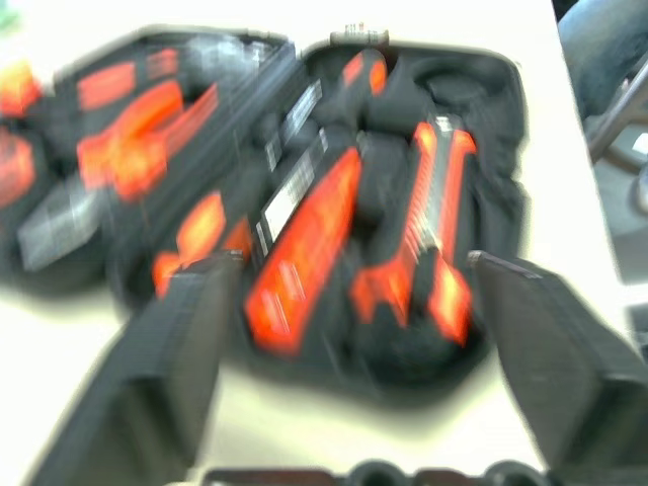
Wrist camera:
the surface at (54, 166) depth value: 20.4 centimeters.
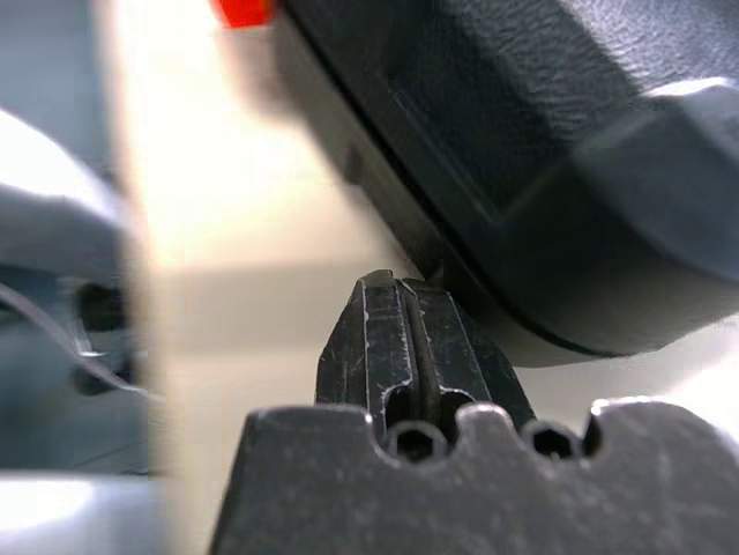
the surface at (658, 416) depth value: 5.3 centimeters.
